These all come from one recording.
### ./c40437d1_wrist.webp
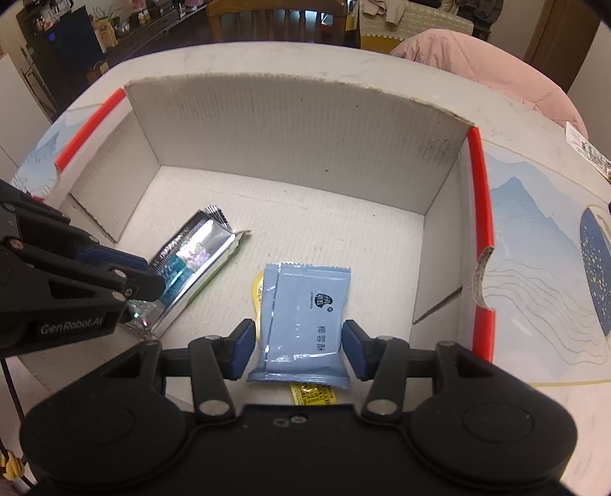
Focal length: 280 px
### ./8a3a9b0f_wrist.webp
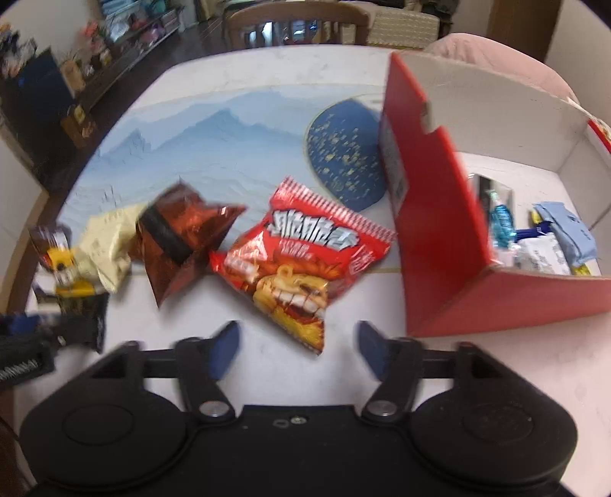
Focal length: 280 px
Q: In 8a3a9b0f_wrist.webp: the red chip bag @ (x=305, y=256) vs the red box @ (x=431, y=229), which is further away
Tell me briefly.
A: Farther: the red chip bag
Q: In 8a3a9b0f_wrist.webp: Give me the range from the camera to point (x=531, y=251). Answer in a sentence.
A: It's roughly 18.4 cm from the lens.
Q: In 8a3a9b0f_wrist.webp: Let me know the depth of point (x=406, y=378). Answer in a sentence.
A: It's roughly 6.9 cm from the lens.
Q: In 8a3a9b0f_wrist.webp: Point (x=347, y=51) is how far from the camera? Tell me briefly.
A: Estimated at 42.3 cm.
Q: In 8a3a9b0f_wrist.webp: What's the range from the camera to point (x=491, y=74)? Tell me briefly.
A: Close to 18.4 cm.
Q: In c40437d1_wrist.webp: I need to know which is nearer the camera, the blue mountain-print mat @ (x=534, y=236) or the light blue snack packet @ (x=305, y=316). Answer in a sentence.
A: The light blue snack packet is closest.
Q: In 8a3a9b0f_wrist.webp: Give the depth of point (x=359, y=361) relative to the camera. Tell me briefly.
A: 18.0 cm from the camera.
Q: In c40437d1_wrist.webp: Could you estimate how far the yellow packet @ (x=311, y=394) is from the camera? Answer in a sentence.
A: It's 16.9 cm away.
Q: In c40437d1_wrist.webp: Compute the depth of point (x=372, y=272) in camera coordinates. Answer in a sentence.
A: It's about 21.7 cm away.
